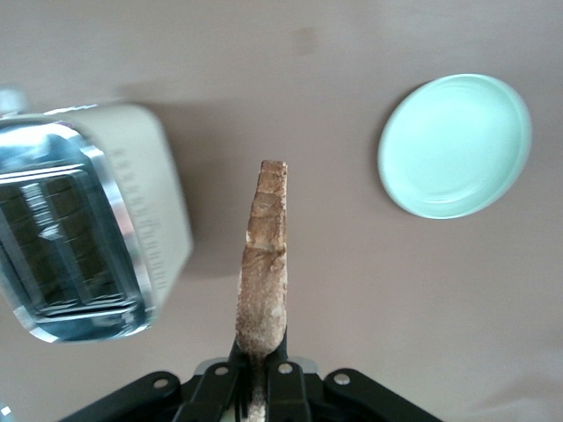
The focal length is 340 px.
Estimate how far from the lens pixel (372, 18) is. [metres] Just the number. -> 0.422
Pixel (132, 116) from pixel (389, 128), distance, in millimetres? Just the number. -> 326
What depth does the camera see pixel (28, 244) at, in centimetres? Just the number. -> 34.1
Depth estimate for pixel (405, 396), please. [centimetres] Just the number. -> 67.2
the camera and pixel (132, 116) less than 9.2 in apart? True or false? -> false
